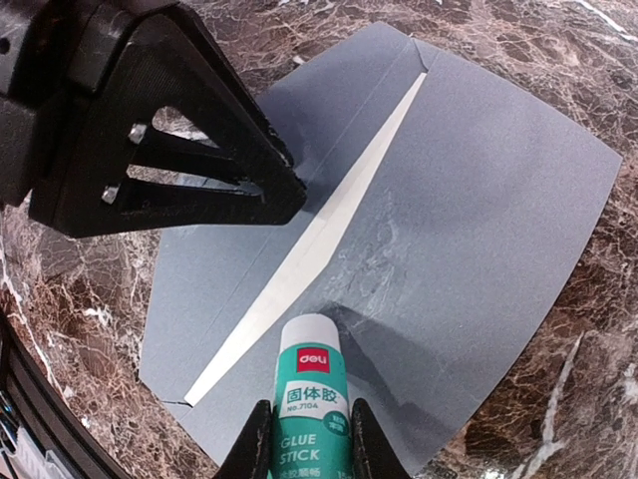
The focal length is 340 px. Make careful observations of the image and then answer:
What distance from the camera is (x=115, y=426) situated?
0.162 m

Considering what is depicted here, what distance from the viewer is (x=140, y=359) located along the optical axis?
0.531 ft

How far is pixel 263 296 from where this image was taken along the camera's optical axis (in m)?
0.142

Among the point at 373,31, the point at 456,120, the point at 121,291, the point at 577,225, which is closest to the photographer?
the point at 577,225

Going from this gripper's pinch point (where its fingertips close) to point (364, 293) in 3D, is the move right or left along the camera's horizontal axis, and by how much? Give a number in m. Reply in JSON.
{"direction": "right", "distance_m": 0.020}

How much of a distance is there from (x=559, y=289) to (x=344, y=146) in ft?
0.346

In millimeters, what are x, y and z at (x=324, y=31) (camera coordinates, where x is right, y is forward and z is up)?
(8, 157, 110)

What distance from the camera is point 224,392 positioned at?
141mm

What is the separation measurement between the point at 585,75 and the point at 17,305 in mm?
423

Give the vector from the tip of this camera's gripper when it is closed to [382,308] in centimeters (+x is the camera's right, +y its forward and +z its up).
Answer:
(2.7, 3.1, 2.6)

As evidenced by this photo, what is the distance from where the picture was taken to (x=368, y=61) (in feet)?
0.477

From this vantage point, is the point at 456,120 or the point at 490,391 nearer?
the point at 490,391

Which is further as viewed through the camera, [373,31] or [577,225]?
[373,31]

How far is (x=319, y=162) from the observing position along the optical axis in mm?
144

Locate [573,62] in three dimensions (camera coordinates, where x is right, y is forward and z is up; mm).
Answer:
(124, 112, 83)

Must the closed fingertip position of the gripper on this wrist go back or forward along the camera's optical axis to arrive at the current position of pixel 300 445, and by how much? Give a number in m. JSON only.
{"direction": "back", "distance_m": 0.025}

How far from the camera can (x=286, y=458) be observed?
6.4 centimetres

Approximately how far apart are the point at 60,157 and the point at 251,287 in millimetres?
94

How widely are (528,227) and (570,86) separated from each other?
0.073m

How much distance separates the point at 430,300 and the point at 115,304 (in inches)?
6.57

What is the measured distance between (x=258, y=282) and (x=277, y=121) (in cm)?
7.6

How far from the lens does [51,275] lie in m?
0.203

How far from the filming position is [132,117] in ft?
0.232

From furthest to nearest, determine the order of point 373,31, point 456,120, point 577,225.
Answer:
point 373,31, point 456,120, point 577,225

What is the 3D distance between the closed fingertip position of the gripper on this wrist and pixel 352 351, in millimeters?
37

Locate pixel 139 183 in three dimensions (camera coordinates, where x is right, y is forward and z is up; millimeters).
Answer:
(-55, 100, 18)

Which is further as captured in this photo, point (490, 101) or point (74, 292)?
point (74, 292)
